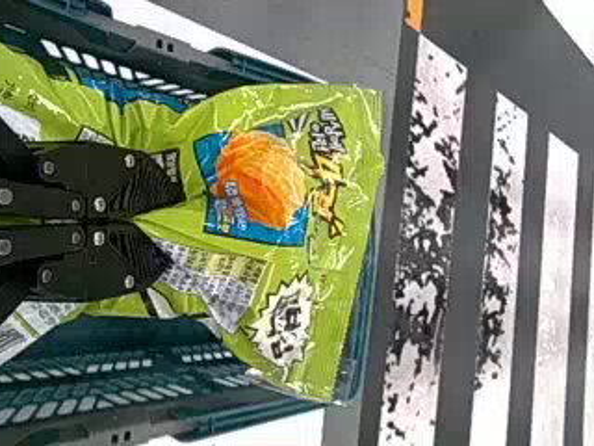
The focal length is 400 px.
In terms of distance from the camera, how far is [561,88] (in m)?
2.795

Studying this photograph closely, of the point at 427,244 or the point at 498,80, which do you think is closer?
the point at 427,244

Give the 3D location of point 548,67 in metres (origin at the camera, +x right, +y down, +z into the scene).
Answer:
(1.706, -1.053, 2.667)

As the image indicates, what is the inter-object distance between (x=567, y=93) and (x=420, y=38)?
1756 millimetres

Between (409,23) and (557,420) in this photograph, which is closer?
(409,23)

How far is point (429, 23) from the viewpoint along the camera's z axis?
185.1 cm

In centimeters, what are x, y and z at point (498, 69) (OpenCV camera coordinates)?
(113.9, -86.7, 223.4)

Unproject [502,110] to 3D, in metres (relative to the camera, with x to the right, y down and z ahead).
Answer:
(1.172, -0.642, 2.259)

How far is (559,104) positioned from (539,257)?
1.112 meters

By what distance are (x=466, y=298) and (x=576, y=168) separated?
172.4cm

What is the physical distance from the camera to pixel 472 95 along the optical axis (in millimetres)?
2069

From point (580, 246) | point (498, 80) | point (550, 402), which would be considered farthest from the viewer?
point (580, 246)

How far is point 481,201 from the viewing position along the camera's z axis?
2.113 meters

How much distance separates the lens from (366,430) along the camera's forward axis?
1580 mm

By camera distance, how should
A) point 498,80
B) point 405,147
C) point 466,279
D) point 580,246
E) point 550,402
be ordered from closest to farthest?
point 405,147 → point 466,279 → point 498,80 → point 550,402 → point 580,246

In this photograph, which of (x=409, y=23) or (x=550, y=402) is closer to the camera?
(x=409, y=23)

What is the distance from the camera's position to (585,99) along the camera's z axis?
10.107 feet

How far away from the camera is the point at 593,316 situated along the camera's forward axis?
3.147 metres

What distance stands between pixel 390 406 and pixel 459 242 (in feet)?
2.776

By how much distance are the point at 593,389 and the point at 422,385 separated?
91.02 inches

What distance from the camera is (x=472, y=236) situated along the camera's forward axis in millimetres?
2052

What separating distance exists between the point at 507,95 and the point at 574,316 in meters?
1.752

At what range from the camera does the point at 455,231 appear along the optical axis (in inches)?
77.09
